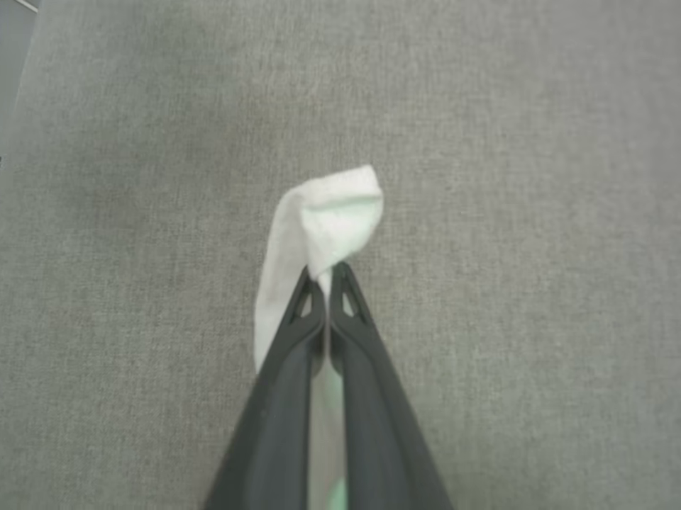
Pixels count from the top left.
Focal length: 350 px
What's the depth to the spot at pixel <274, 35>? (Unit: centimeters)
The camera is 15.7 centimeters from the spot at pixel <274, 35>.

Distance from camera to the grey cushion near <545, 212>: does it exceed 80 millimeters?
Yes.

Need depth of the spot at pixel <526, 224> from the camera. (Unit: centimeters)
15.3 centimeters.

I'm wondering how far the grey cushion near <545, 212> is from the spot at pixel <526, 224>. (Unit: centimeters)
Best guess: 1.2 centimeters.

